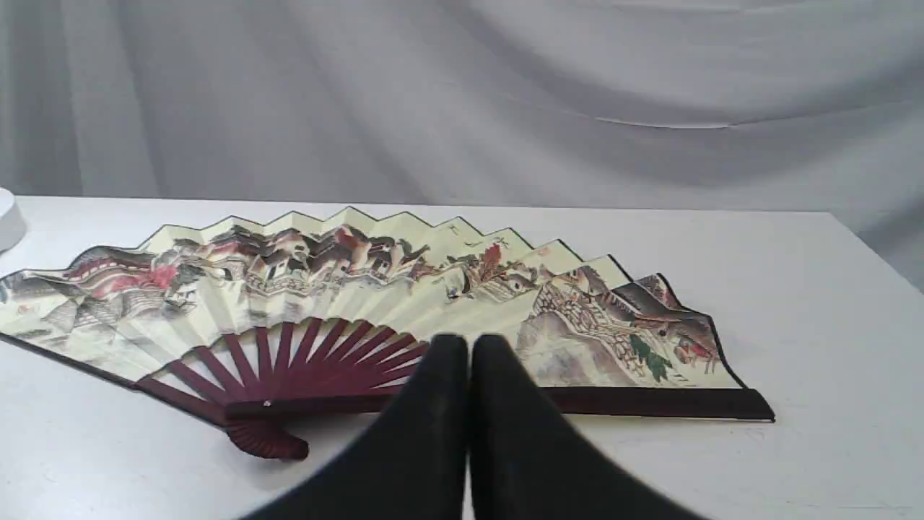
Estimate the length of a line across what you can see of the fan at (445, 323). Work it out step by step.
Physical size ≈ 46.2 cm
Opposite edges: (43, 354), (685, 306)
Size in pixels = √((685 − 43)² + (354 − 306)²) = 644 px
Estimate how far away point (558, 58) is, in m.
1.458
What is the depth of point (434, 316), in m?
0.487
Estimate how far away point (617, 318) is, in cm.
47.8
